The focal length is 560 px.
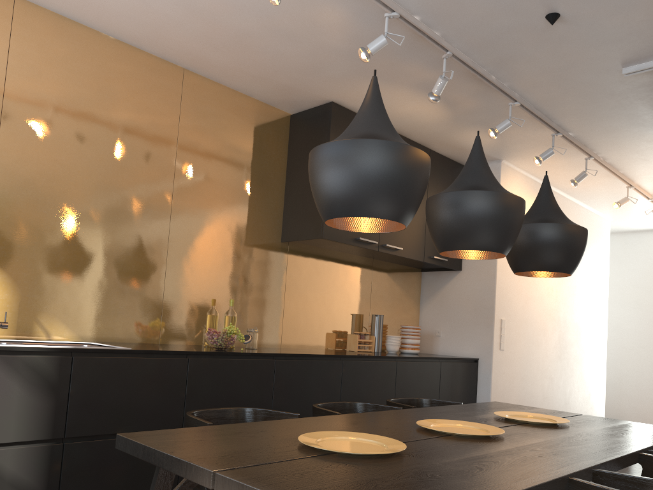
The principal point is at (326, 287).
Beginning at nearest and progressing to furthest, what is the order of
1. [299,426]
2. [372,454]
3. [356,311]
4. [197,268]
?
[372,454] → [299,426] → [197,268] → [356,311]

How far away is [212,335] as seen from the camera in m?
3.45

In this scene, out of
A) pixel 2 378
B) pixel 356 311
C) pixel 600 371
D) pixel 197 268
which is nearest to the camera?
pixel 2 378

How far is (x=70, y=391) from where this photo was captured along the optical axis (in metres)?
2.65

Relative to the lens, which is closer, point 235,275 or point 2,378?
point 2,378

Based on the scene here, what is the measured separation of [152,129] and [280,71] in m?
0.95

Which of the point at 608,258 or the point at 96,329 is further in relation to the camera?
the point at 608,258

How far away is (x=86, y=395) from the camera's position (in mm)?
2708

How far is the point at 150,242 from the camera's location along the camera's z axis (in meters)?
3.71

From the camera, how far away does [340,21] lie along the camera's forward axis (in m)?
3.18

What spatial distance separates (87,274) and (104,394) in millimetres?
954

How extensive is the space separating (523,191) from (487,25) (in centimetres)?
287

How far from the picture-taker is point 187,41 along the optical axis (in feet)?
11.6

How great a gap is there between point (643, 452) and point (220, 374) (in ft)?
7.00

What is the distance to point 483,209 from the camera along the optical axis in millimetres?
2201

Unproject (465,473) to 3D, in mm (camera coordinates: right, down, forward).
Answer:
(393, 524, 1592)

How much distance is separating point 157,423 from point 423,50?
266 cm

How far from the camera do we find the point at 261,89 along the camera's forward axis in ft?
13.6

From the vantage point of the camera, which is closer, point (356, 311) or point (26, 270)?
point (26, 270)

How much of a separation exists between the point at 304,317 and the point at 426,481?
327 centimetres

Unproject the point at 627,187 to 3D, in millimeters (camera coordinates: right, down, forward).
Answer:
(3138, -1036, 5872)

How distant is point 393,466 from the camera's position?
162cm

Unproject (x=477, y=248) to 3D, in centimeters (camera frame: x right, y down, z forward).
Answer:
(60, -16, 225)
